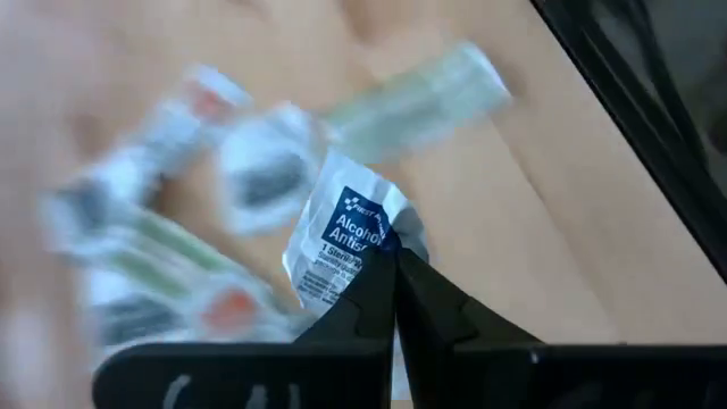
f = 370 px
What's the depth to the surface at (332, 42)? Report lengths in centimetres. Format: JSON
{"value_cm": 19.7}
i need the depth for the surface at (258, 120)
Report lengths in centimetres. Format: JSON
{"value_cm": 18.8}
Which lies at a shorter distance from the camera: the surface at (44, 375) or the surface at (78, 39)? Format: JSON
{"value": "surface at (44, 375)"}
